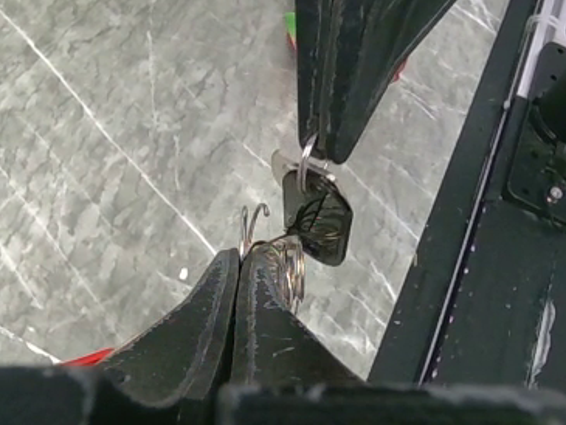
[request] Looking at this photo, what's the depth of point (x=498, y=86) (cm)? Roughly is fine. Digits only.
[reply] 55
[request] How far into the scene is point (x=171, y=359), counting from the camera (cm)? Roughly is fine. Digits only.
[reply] 8
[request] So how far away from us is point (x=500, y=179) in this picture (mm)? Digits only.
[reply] 487
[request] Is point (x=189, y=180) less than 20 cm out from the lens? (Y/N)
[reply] N.
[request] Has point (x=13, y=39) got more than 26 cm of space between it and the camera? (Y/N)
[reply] Y.
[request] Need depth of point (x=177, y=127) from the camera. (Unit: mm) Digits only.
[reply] 446
